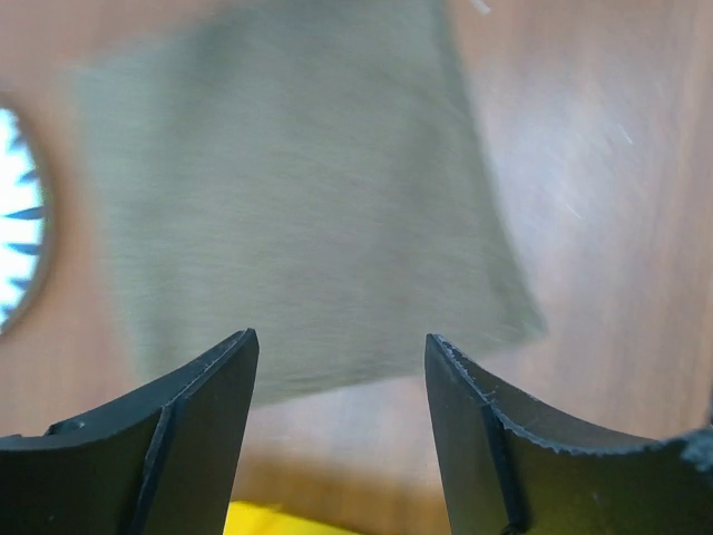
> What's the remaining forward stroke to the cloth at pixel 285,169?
0.143 meters
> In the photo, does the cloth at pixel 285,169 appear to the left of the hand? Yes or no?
Yes
